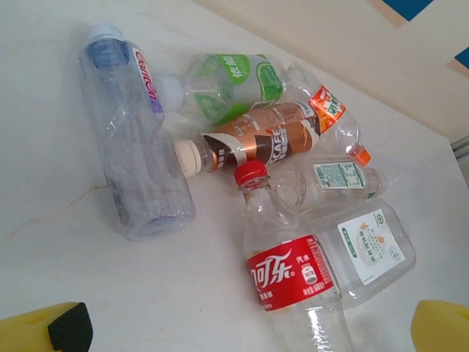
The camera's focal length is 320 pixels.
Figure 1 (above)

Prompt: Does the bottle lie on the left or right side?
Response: Left.

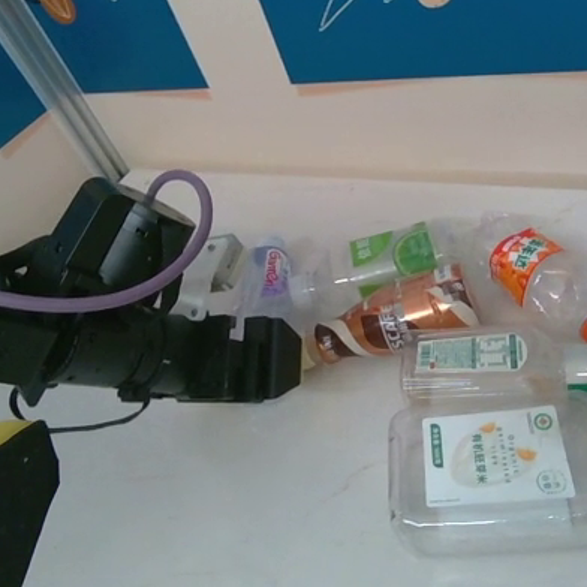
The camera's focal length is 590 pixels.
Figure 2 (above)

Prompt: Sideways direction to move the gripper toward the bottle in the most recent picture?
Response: Right.

